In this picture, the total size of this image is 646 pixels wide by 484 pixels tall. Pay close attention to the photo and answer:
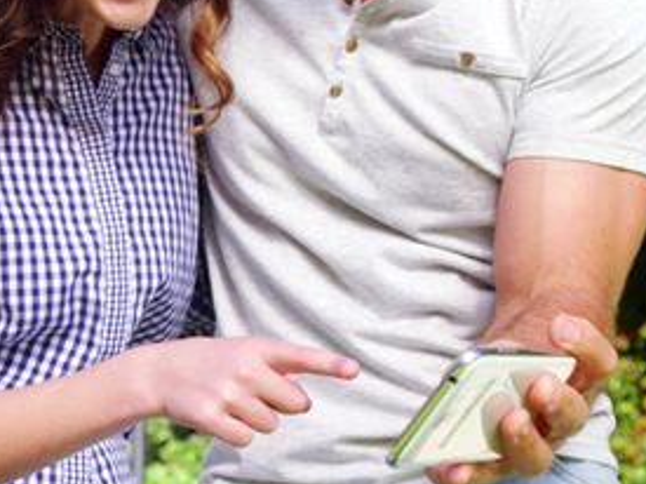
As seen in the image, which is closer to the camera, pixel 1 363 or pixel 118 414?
pixel 118 414

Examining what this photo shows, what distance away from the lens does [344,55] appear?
308 cm

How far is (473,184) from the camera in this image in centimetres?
307

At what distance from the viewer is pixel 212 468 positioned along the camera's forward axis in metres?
3.23

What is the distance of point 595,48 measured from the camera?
3025 millimetres

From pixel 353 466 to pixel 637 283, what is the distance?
6456 millimetres

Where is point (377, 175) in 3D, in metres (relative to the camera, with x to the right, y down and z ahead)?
(0.08, -0.10, 3.06)

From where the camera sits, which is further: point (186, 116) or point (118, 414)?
point (186, 116)

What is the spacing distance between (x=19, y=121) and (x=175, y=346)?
0.77 metres

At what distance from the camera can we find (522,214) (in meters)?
2.97

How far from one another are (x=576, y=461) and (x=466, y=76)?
611 millimetres

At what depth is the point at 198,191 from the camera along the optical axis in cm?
316

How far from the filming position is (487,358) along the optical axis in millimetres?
2326

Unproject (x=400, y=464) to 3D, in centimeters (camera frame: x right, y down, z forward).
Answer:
(9, 27, 238)

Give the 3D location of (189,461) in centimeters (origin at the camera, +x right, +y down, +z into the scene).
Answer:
(-68, 112, 1001)

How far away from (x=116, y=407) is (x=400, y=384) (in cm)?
88

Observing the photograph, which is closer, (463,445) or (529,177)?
(463,445)

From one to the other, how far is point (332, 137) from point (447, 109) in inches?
7.2

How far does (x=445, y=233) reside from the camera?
309cm

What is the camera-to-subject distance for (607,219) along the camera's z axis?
9.79 feet

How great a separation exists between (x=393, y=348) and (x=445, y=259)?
16cm
